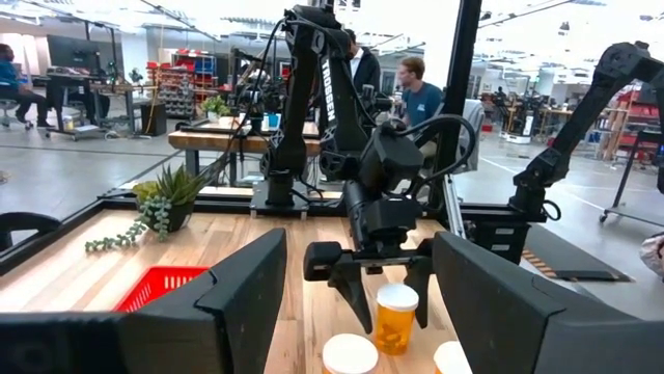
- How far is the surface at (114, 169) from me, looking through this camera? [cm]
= 363.8
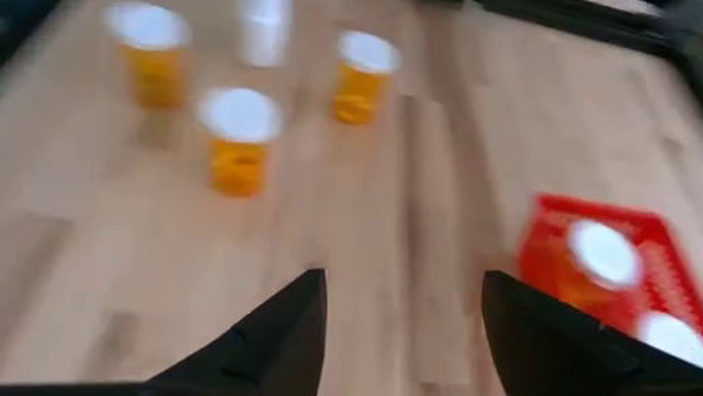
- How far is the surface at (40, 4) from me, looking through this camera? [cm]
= 41.6
